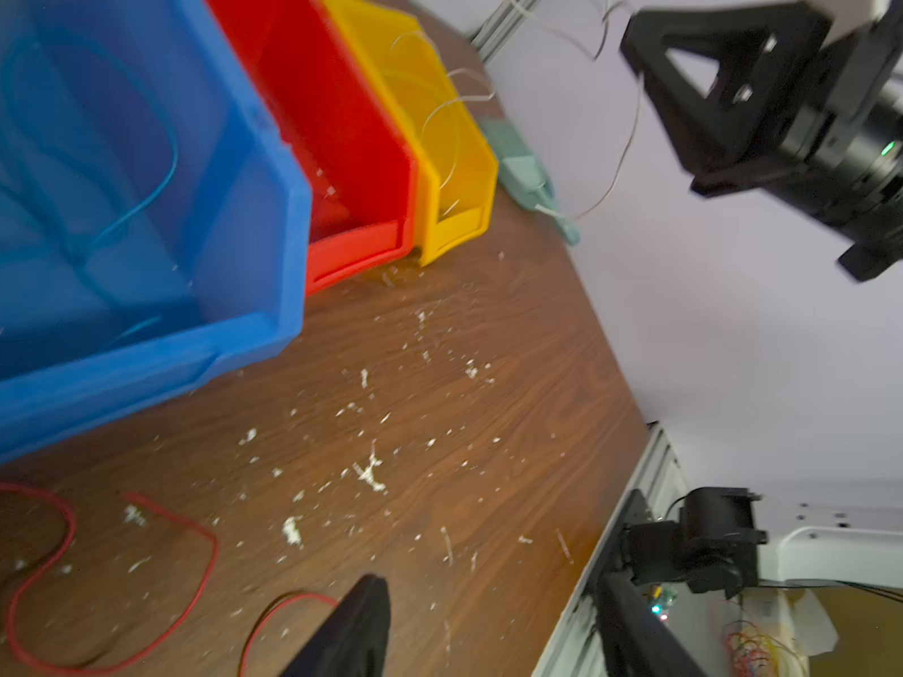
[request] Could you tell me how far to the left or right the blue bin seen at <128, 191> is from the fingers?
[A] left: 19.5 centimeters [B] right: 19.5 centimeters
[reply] A
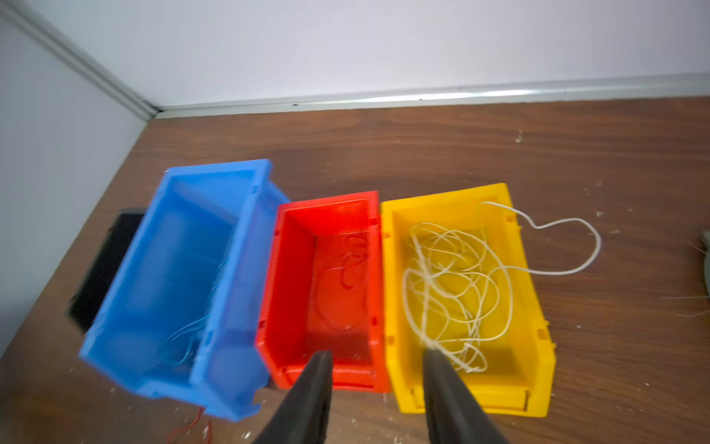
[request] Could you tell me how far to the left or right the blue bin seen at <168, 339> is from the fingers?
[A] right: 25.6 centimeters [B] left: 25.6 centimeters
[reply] B
